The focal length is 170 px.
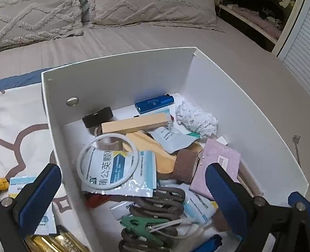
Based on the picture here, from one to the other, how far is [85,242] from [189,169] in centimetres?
16.3

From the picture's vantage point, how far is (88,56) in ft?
1.340

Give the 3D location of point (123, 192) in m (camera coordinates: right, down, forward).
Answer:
(-0.033, 0.075, 0.181)

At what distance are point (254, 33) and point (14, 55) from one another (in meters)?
1.184

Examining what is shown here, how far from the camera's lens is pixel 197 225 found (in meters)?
0.188

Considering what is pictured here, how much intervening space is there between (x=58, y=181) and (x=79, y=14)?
58.8 cm

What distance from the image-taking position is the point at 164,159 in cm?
22.8

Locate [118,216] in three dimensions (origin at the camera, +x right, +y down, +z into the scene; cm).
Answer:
(-4.4, 11.6, 19.6)

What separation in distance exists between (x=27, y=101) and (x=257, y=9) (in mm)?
1282

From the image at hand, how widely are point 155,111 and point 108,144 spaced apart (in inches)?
4.21

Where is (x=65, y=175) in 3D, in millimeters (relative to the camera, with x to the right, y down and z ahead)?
(-77, 44, 131)

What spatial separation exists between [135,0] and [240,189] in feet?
2.145

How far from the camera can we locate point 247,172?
0.851ft

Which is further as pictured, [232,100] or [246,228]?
[232,100]

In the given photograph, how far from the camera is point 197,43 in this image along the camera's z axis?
23.04 inches

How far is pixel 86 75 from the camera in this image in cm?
21.5

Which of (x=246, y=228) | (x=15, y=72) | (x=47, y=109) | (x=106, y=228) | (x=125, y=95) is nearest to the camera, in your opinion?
(x=246, y=228)

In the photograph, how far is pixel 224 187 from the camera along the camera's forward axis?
8.8 centimetres

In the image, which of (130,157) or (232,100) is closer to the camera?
(130,157)

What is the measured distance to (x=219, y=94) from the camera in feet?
0.910

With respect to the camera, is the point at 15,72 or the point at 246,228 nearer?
the point at 246,228

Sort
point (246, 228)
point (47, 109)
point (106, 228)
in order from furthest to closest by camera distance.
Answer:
1. point (106, 228)
2. point (47, 109)
3. point (246, 228)

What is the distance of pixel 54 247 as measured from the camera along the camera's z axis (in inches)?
5.73
